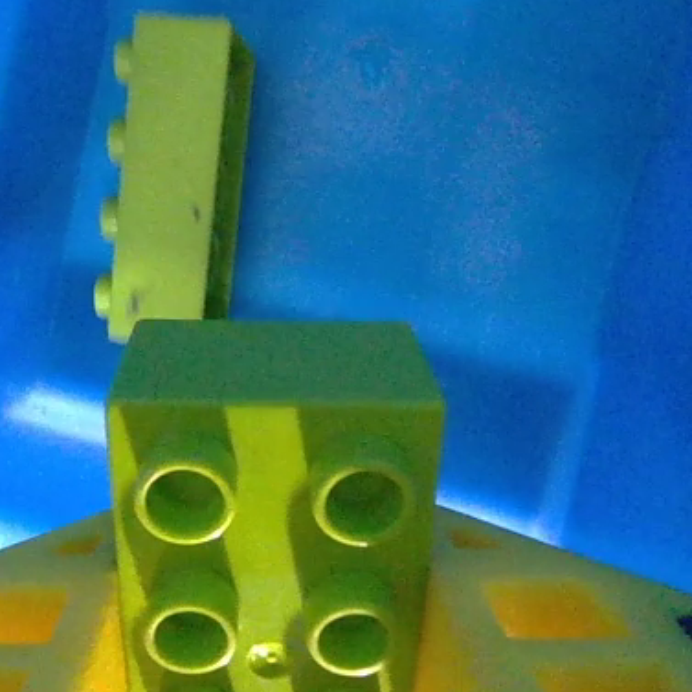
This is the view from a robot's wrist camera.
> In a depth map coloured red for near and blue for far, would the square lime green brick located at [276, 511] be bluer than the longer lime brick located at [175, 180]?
no
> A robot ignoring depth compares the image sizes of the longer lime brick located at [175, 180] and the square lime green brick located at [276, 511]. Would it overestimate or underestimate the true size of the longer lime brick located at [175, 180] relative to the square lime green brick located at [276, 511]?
underestimate
